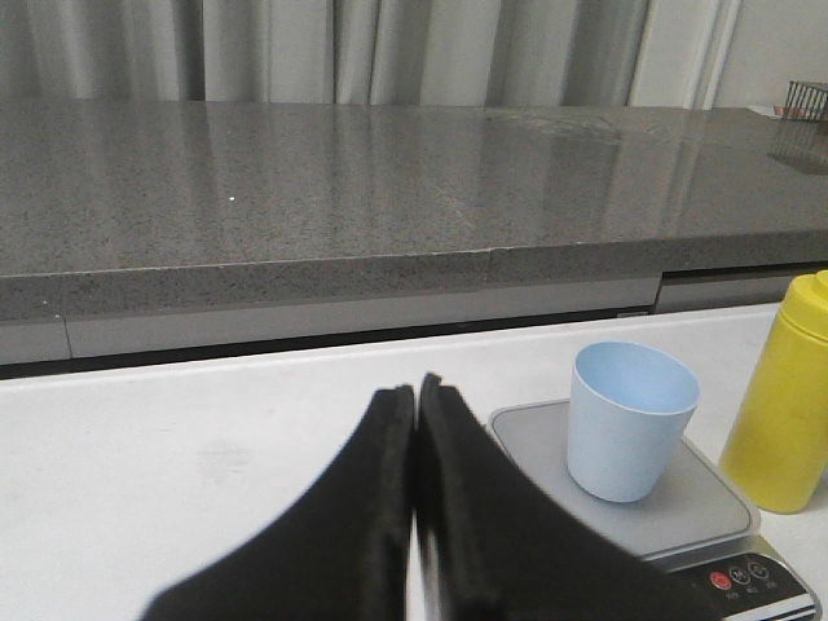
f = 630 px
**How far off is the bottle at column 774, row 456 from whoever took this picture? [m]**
0.452 m

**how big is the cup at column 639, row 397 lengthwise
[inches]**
3.9 in

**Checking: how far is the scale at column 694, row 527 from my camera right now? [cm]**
39.2 cm

